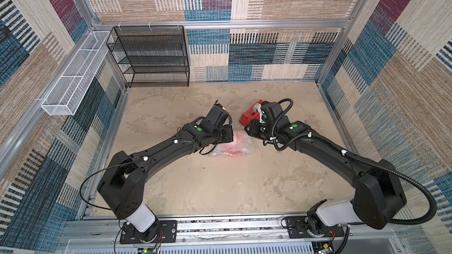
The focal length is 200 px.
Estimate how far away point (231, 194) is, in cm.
83.2
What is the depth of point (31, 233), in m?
0.631
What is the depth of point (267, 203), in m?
0.811
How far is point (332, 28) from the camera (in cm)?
101.0
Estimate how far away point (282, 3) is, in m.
0.908
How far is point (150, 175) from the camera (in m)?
0.490
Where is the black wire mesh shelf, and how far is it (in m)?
(149, 56), 1.118 m
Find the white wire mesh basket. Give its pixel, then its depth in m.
(66, 95), 0.721 m
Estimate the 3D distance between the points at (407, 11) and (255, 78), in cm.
71.7
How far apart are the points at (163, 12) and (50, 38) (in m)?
0.442
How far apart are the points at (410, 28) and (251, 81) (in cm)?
73.7
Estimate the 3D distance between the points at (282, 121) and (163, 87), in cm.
77.5
